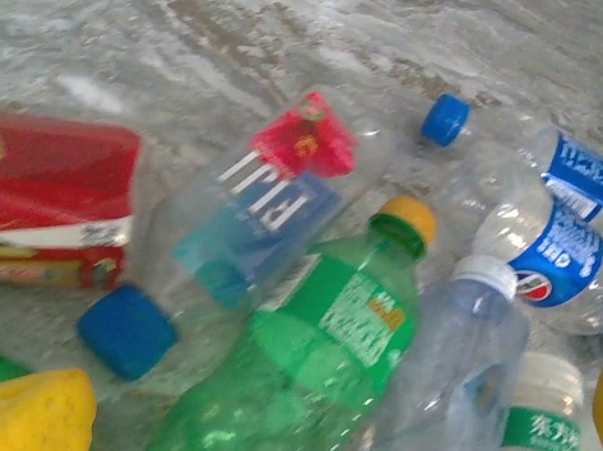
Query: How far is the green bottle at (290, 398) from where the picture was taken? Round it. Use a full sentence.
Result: The scene depth at the green bottle at (290, 398) is 0.17 m.
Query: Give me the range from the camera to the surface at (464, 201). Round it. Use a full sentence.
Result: Relative to the camera, the surface at (464, 201) sits at a depth of 0.25 m.
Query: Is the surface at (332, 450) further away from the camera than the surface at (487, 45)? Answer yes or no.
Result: no
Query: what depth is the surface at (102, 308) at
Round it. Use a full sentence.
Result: Seen from the camera, the surface at (102, 308) lies at a depth of 0.18 m.
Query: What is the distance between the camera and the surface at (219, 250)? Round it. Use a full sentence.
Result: The estimated depth of the surface at (219, 250) from the camera is 0.19 m.
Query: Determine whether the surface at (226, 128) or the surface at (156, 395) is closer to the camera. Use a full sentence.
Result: Of the surface at (226, 128) and the surface at (156, 395), the camera is closer to the surface at (156, 395).
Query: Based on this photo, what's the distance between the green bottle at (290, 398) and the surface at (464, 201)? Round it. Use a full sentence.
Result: The Euclidean distance from the green bottle at (290, 398) to the surface at (464, 201) measures 0.14 m.
